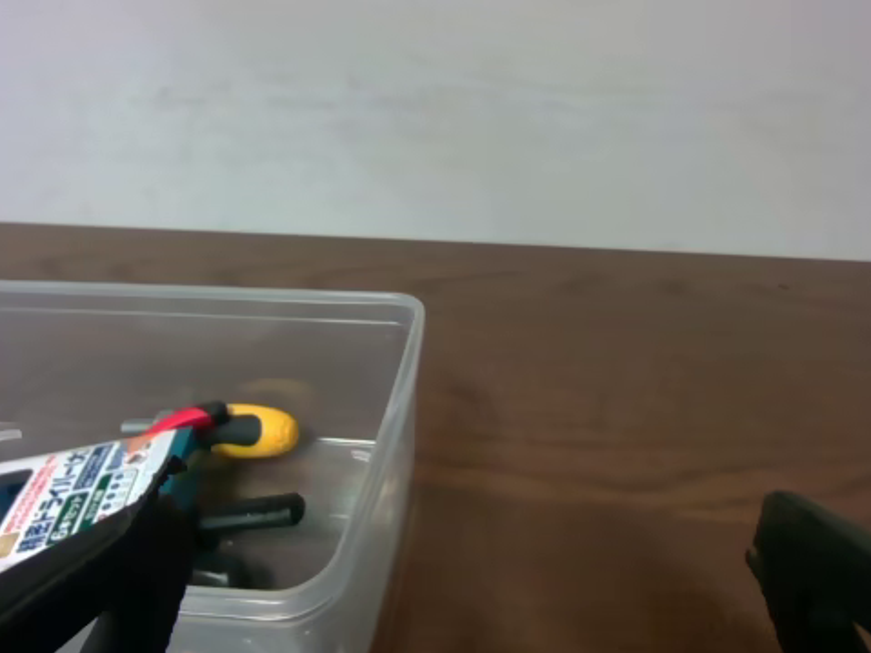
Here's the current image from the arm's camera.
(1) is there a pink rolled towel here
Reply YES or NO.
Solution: NO.
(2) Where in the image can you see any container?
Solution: <391, 419>
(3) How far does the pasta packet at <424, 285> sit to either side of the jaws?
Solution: No pasta packet in view.
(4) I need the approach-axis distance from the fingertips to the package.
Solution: 13.3 cm.
